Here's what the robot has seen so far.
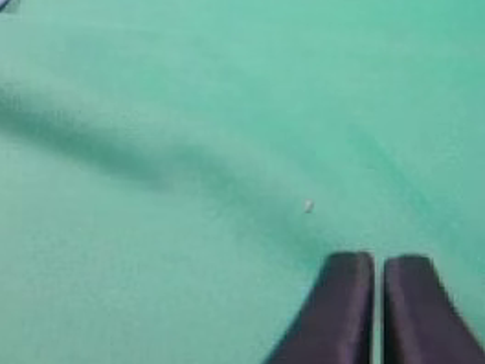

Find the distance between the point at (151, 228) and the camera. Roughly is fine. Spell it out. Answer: thirty-one centimetres
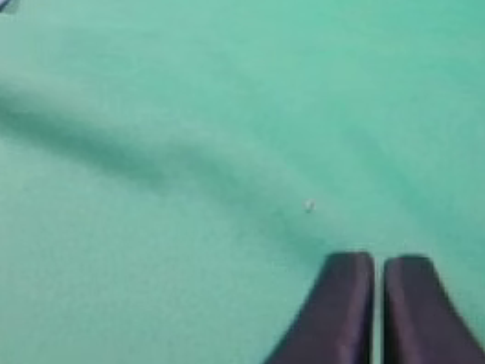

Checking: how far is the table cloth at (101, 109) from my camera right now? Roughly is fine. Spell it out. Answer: thirty-five centimetres
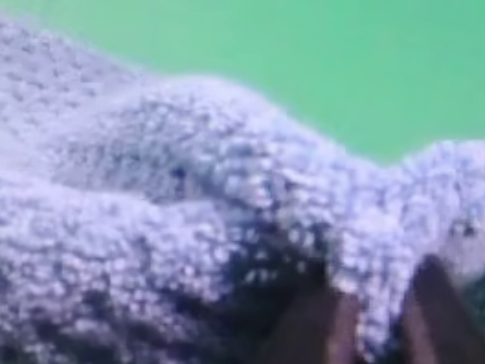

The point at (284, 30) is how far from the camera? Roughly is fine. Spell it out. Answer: forty-three centimetres
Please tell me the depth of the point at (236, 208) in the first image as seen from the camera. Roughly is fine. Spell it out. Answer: thirty-two centimetres
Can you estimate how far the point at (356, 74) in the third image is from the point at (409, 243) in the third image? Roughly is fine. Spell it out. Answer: thirty-one centimetres
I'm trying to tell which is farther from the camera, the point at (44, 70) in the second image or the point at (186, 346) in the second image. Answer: the point at (44, 70) in the second image
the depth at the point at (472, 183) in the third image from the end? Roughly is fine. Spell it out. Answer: thirty-two centimetres
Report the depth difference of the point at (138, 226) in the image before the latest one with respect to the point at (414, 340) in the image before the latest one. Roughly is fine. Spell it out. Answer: twenty-two centimetres
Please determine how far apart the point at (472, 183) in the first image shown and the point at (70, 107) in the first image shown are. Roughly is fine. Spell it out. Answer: fifteen centimetres
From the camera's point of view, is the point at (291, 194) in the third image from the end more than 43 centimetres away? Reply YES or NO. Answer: NO
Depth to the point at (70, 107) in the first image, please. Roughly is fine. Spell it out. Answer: thirty-five centimetres
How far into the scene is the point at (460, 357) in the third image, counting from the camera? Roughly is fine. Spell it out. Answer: nine centimetres
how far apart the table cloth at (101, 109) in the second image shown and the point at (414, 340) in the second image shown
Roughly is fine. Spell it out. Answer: twenty-seven centimetres
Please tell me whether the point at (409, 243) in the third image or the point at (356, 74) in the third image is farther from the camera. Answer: the point at (356, 74) in the third image
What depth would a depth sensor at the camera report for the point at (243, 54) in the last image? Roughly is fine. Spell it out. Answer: forty-three centimetres
